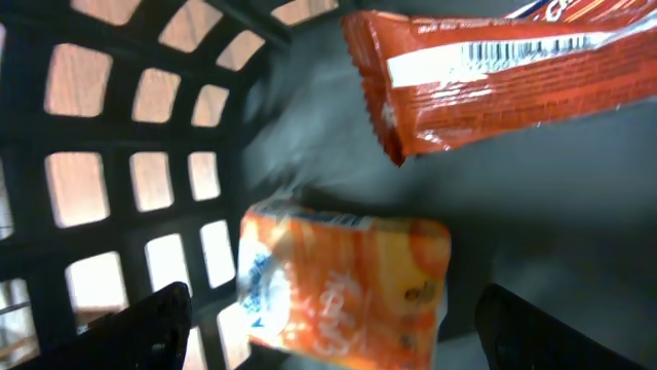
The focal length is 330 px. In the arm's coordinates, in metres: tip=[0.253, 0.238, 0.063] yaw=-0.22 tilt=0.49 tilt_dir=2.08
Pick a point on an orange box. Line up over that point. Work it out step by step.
Orange box: pixel (344, 283)
Going straight down, the gripper lands at: (341, 287)
Error right in the image ≈ 0.001 m
Error up in the image ≈ 0.001 m
Image right, in the arm's axes = (cos(yaw), sin(yaw)) = (cos(-0.22), sin(-0.22)) = (0.976, -0.218)
Image up, in the arm's axes = (-sin(yaw), cos(yaw)) = (0.218, 0.976)
Move = error right × image right + error up × image up = 0.001 × (0.976, -0.218) + 0.001 × (0.218, 0.976) = (0.001, 0.001) m
Target = tip + move = (0.253, 0.238) + (0.001, 0.001) = (0.254, 0.239) m
Distance to move = √(0.001² + 0.001²) = 0.001 m
Lined up before the move (within 0.02 m)? 0.001 < 0.02, so yes
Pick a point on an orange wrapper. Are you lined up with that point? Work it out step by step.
Orange wrapper: pixel (482, 71)
Going straight down, the gripper lands at: (341, 287)
Error right in the image ≈ 0.039 m
Error up in the image ≈ 0.065 m
Image right, in the arm's axes = (cos(yaw), sin(yaw)) = (cos(-0.22), sin(-0.22)) = (0.976, -0.218)
Image up, in the arm's axes = (-sin(yaw), cos(yaw)) = (0.218, 0.976)
Move = error right × image right + error up × image up = 0.039 × (0.976, -0.218) + 0.065 × (0.218, 0.976) = (0.052, 0.055) m
Target = tip + move = (0.253, 0.238) + (0.052, 0.055) = (0.305, 0.293) m
Distance to move = √(0.052² + 0.055²) = 0.076 m
Lined up (within 0.02 m)? 0.076 ≥ 0.02, so no
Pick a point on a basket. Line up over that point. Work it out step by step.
Basket: pixel (124, 176)
Going straight down, the gripper lands at: (341, 287)
Error right in the image ≈ -0.065 m
Error up in the image ≈ 0.035 m
Image right, in the arm's axes = (cos(yaw), sin(yaw)) = (cos(-0.22), sin(-0.22)) = (0.976, -0.218)
Image up, in the arm's axes = (-sin(yaw), cos(yaw)) = (0.218, 0.976)
Move = error right × image right + error up × image up = -0.065 × (0.976, -0.218) + 0.035 × (0.218, 0.976) = (-0.056, 0.048) m
Target = tip + move = (0.253, 0.238) + (-0.056, 0.048) = (0.197, 0.286) m
Distance to move = √((-0.056)² + 0.048²) = 0.074 m
Lined up before the move (within 0.02 m)? 0.074 ≥ 0.02, so no
